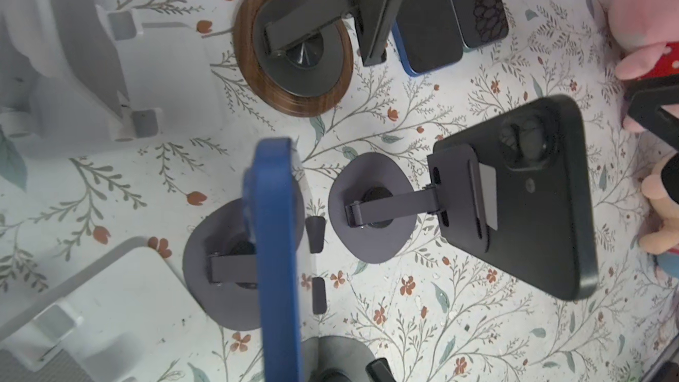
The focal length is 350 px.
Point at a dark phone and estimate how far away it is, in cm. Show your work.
Position in the image: (530, 142)
Edges: (502, 115), (559, 298)
Size in pixels = √((559 − 502)² + (298 − 115)²) = 192 px
Actual size ≈ 7.1 cm
Distance from the camera = focal length × actual size / size in pixels = 350 × 7.1 / 192 = 12.9 cm
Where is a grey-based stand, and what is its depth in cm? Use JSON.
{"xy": [376, 204], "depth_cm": 26.1}
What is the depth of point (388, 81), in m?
0.302
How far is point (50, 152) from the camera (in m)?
0.197
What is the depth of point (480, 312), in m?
0.341
